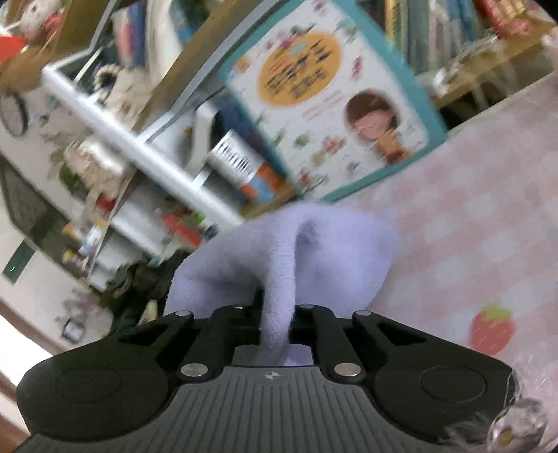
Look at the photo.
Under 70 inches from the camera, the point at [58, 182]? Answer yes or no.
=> yes
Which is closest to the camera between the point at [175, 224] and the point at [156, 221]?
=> the point at [175, 224]
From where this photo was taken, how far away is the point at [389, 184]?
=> 12.6 inches
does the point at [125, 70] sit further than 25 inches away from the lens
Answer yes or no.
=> no
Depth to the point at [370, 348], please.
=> 2.7 inches
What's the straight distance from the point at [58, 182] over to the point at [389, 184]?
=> 60.5 inches
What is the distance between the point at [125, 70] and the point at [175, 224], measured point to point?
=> 15.1 inches
